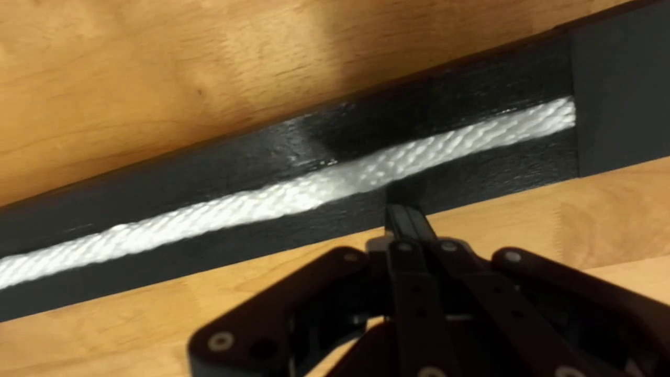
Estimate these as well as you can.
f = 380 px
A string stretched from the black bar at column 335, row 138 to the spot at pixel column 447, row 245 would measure 0.074 meters.
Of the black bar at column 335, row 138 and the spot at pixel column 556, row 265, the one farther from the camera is the black bar at column 335, row 138.
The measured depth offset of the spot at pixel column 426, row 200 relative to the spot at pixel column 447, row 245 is 0.060 meters.
